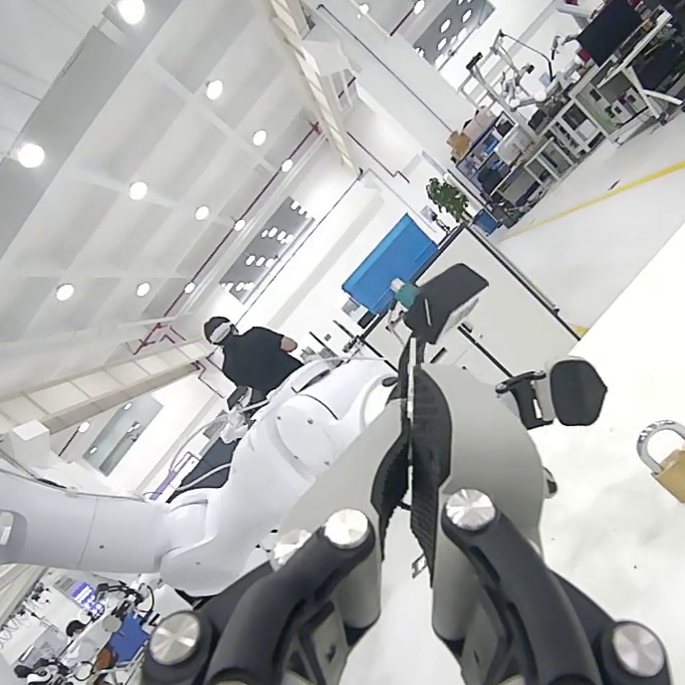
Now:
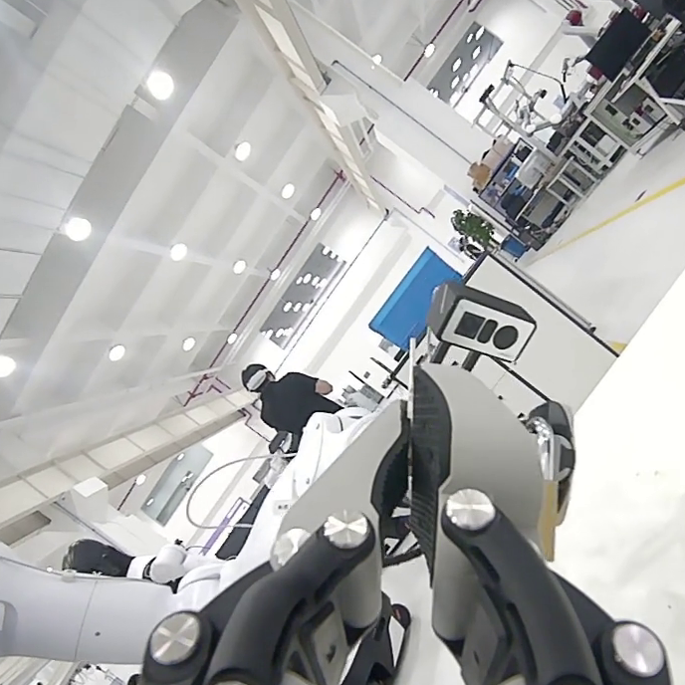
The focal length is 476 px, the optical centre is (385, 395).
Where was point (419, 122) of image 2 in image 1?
[402, 82]
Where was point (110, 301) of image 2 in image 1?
[62, 235]
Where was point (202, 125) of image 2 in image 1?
[173, 57]
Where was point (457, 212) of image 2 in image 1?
[433, 180]
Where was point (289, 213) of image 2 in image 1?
[258, 161]
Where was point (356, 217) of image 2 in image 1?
[329, 173]
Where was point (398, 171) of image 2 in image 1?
[376, 130]
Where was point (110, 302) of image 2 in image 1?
[62, 236]
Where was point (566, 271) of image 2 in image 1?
[535, 251]
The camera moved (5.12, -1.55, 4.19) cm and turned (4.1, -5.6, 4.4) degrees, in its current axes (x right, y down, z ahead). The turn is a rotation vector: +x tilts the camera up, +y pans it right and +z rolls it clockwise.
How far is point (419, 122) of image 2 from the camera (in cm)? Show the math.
Match in image 1: (402, 82)
Lens distortion: small
With the camera's turn undone = (402, 82) rotated by (-4.1, 5.6, -4.4) degrees = (425, 125)
Shift in x = 425 − 419 = 6 px, too small to triangulate
Depth by eye ≈ 504.3 cm
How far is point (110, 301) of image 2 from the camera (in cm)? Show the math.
Match in image 1: (62, 235)
Lens distortion: too large to triangulate
Depth by eye ≈ 444.4 cm
